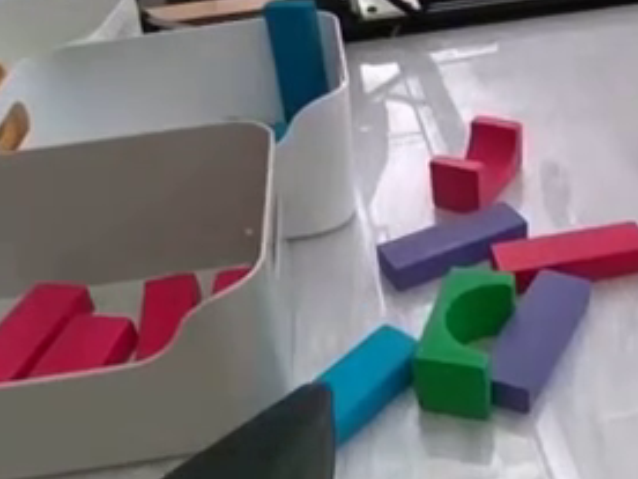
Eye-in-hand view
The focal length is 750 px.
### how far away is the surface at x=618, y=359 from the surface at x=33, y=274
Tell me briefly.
~29.4cm

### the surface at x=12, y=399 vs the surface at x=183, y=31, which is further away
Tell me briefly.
The surface at x=183, y=31, I'd say.

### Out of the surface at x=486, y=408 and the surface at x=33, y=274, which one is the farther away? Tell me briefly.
The surface at x=33, y=274.

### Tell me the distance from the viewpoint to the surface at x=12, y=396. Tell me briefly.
Close to 28.2cm.

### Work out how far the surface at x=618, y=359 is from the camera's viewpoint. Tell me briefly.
Maybe 31.0cm.

